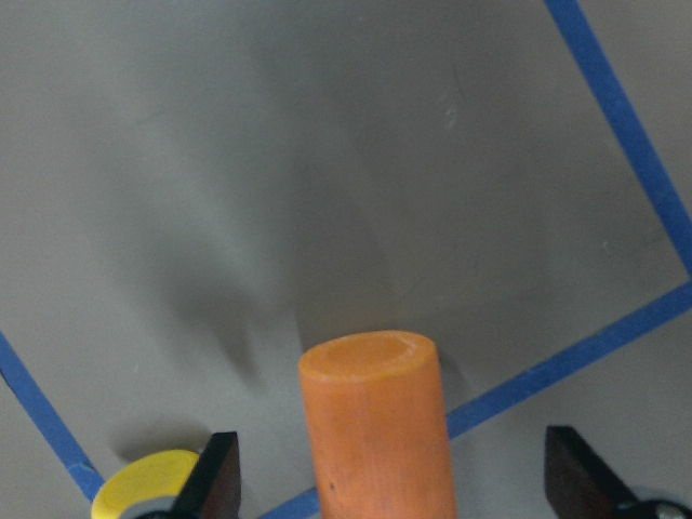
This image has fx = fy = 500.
Depth estimate for point (595, 20), please. Answer in inches.
6.4 inches

Range to point (235, 304) (inches)?
7.0 inches

Point (233, 410) is how far from the camera (inches)?
7.2 inches

distance camera point (388, 480)
Answer in inches.
6.3 inches

What depth would a depth sensor at the camera report for point (354, 167) (inches)?
6.7 inches

Give me the range from the camera to point (221, 387). Answer in inches.
7.2 inches

what is distance of point (569, 291) to the camera
Answer in inches.
6.9 inches

